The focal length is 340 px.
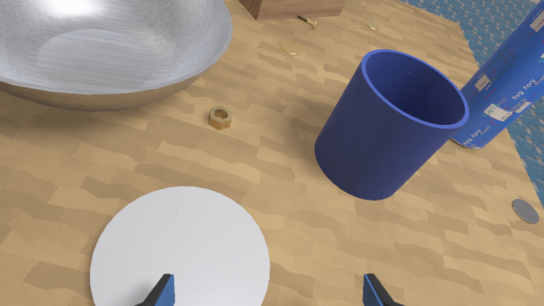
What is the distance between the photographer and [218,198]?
0.701 feet

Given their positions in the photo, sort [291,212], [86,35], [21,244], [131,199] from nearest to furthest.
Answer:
1. [21,244]
2. [131,199]
3. [291,212]
4. [86,35]

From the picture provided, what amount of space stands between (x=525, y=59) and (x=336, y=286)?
0.23 metres

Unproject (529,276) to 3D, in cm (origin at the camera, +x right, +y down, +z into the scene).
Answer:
(19.1, 9.1, 25.1)

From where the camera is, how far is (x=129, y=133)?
0.23 m

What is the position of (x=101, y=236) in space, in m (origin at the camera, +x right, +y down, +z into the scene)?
(-0.090, 0.044, 0.179)

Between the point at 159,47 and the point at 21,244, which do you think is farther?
the point at 159,47

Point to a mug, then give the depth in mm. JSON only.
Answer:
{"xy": [382, 133], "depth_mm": 208}

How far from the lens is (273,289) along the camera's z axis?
0.19 metres

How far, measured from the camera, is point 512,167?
33.5cm

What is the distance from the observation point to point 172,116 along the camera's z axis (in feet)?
0.82

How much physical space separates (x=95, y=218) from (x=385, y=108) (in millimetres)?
176

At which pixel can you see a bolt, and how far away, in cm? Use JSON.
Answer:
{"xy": [308, 21], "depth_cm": 39.4}

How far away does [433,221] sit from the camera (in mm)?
259

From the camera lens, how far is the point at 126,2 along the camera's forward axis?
29.5cm

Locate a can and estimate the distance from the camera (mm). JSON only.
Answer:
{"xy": [505, 83], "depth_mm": 280}

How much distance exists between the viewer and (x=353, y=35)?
0.42 meters

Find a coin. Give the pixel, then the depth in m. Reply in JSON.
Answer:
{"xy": [525, 211], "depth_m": 0.295}

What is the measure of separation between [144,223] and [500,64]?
29.7 cm

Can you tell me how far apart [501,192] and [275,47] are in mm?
252

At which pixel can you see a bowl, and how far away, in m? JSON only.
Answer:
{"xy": [108, 50], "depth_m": 0.271}

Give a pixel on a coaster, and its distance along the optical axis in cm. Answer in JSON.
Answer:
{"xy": [184, 246], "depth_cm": 18.8}

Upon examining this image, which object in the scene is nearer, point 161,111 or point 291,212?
point 291,212
